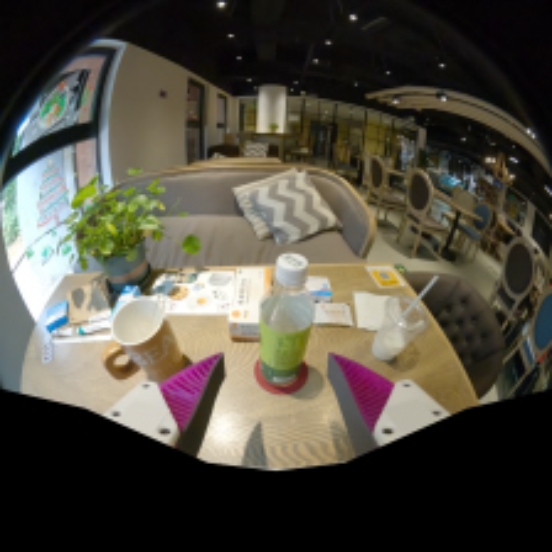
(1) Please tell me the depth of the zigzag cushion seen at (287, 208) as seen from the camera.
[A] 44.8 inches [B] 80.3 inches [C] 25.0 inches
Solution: A
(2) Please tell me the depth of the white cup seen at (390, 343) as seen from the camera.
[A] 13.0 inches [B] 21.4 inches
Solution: A
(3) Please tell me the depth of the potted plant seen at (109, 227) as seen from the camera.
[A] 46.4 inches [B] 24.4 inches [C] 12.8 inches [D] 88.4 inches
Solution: C
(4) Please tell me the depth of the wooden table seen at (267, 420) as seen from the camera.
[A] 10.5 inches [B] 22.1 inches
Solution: A
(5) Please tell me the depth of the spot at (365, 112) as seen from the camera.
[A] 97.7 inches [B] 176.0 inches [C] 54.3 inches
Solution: B
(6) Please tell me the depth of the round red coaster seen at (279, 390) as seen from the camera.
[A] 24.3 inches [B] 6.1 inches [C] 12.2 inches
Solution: C
